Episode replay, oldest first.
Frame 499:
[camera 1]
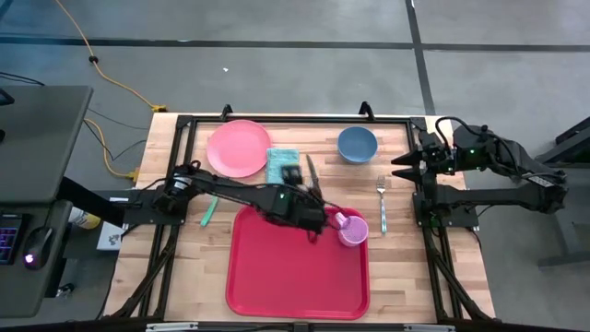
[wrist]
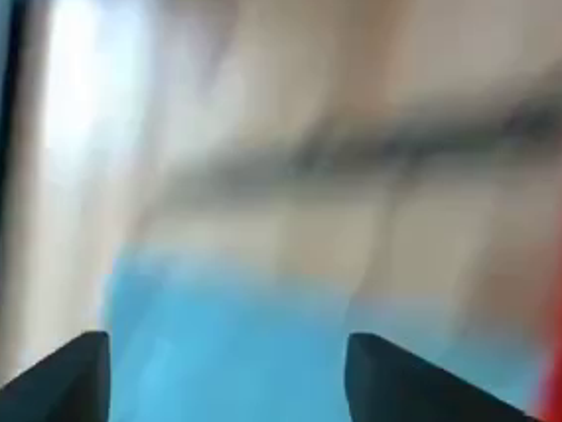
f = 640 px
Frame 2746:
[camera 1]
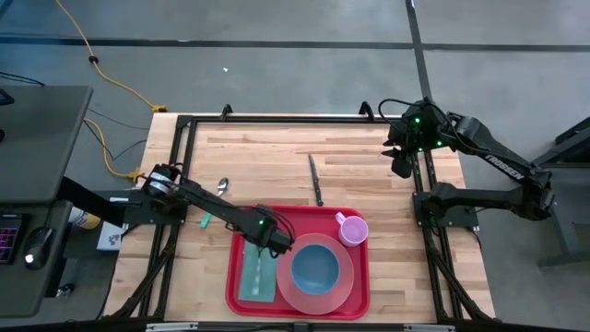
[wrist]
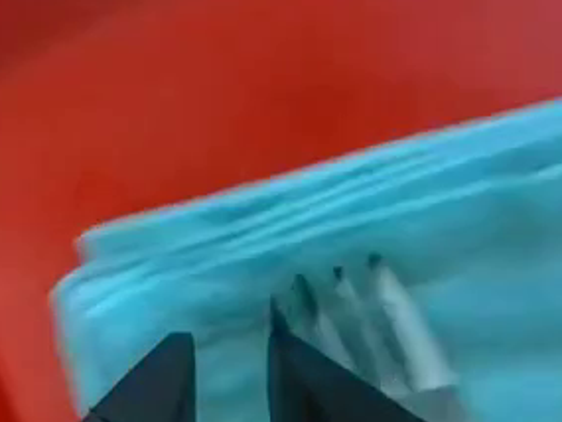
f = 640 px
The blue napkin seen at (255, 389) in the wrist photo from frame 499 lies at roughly 30.5 cm from the camera.
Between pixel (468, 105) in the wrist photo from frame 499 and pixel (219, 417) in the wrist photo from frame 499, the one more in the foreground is pixel (468, 105) in the wrist photo from frame 499.
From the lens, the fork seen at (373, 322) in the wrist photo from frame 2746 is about 11.4 cm away.
